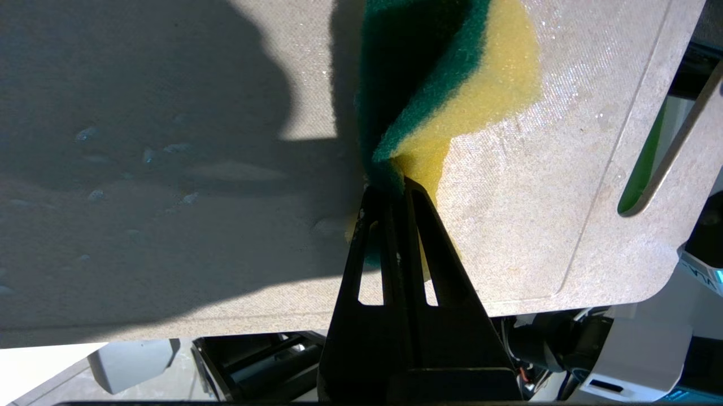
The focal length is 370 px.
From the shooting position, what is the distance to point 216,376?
0.540 m
